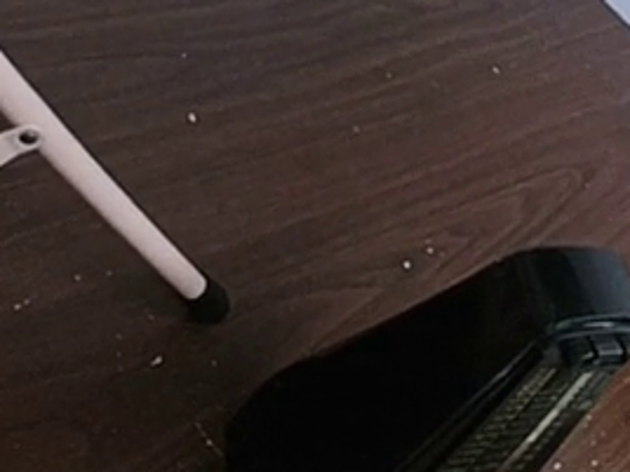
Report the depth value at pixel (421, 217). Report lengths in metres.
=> Depth: 0.477 metres.
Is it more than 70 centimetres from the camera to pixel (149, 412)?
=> no
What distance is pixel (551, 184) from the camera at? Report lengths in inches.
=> It's 21.3 inches away.
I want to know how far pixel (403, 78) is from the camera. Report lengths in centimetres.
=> The depth is 55.1 centimetres.
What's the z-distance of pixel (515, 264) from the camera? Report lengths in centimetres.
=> 20.1 centimetres, roughly.
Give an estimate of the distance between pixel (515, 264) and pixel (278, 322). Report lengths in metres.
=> Somewhere around 0.212 metres.
